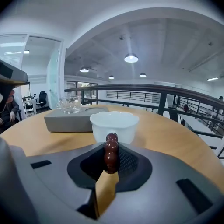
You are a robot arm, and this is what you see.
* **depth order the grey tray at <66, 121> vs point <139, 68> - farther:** Point <139, 68>
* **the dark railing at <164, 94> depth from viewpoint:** 0.56 m
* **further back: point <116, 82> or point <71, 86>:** Point <116, 82>
